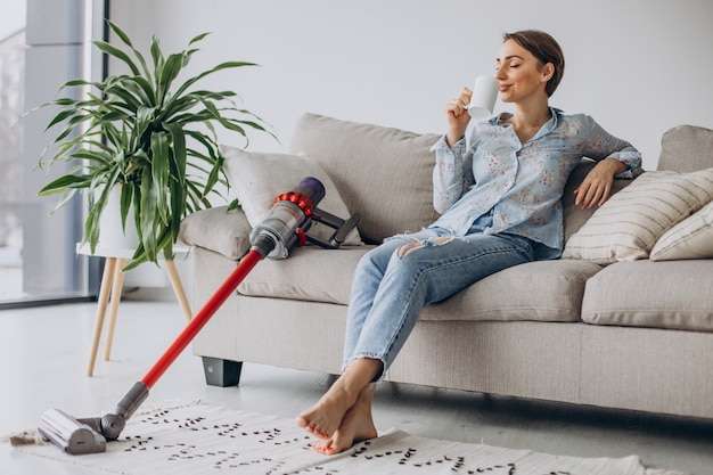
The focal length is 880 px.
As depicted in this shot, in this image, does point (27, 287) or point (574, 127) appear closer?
point (574, 127)

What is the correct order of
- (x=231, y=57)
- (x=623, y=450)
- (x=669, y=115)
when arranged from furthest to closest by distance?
(x=231, y=57) → (x=669, y=115) → (x=623, y=450)

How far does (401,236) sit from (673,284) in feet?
2.52

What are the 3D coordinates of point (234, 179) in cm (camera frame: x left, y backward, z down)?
(39, -279, -18)

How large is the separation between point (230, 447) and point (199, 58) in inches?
142

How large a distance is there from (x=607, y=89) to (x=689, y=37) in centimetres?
44

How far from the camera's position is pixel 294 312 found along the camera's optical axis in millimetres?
2586

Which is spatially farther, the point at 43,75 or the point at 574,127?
the point at 43,75

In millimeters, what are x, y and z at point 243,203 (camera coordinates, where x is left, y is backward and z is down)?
(350, -2729, -106)

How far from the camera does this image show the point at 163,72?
9.82ft

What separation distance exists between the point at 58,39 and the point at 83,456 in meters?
3.63

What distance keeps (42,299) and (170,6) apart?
6.09 ft

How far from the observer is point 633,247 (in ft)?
7.65

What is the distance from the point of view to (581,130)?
8.65 ft

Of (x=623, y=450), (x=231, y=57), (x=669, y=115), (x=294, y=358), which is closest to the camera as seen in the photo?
(x=623, y=450)

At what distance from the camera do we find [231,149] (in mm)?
2889

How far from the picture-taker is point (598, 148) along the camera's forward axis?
2.69 m

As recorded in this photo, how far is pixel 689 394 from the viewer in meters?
2.01

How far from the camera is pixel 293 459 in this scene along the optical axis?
1887mm

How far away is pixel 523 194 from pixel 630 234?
0.34 m

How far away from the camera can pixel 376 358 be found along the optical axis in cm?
202

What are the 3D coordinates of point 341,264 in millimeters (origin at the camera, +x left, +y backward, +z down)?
(43, -2469, 76)

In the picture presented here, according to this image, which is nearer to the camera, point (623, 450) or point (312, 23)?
point (623, 450)
